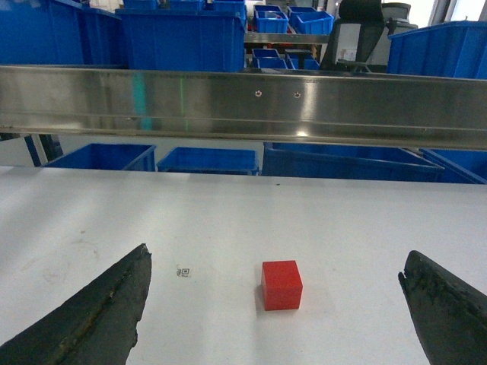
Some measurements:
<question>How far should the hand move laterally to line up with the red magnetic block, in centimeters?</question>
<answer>2.0 centimetres to the right</answer>
